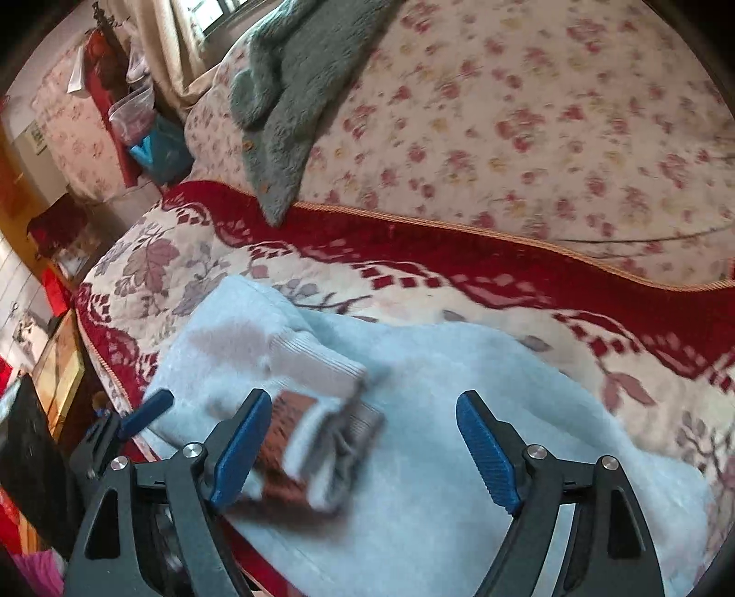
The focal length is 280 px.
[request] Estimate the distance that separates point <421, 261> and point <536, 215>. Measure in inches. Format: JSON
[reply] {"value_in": 6.8}
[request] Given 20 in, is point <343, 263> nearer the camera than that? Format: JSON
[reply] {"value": true}
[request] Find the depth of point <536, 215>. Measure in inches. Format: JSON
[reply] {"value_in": 11.9}
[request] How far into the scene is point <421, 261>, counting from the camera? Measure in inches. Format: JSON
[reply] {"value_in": 14.8}
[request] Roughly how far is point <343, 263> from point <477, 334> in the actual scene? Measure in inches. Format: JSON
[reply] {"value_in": 10.0}
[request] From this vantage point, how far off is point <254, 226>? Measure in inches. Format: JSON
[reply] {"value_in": 21.7}
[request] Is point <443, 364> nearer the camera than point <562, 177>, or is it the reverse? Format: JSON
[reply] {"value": "point <443, 364>"}
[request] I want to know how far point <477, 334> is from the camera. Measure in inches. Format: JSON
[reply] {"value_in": 7.9}
